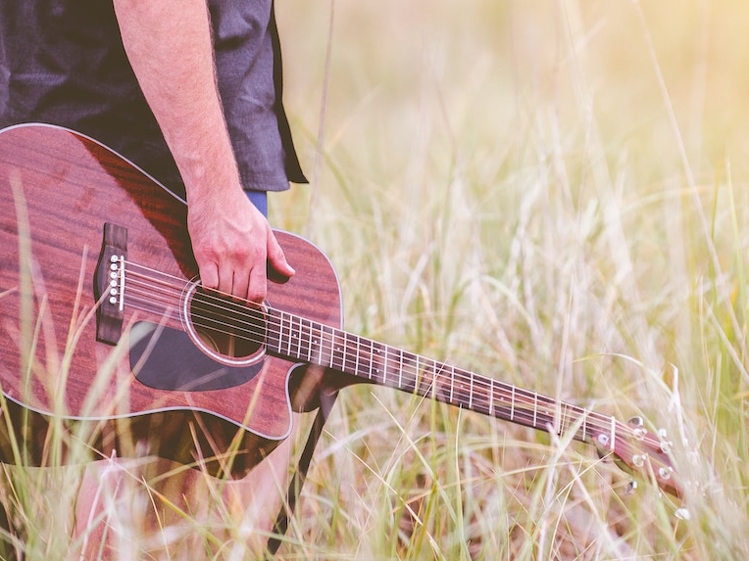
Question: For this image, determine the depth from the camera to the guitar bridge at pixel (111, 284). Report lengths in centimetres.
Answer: The guitar bridge at pixel (111, 284) sits 170.7 centimetres from the camera.

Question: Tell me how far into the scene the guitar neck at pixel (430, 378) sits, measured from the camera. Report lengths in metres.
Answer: Looking through the camera, the guitar neck at pixel (430, 378) is about 1.864 metres away.

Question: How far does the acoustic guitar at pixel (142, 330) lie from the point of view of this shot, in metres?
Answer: From where the picture was taken, the acoustic guitar at pixel (142, 330) is about 1.714 metres away.

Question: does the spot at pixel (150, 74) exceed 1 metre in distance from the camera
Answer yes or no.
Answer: yes

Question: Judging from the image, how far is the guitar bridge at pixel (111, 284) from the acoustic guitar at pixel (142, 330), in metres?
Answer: From the guitar bridge at pixel (111, 284) to the acoustic guitar at pixel (142, 330) it is 0.068 metres.

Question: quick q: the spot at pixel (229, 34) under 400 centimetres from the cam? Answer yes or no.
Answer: yes

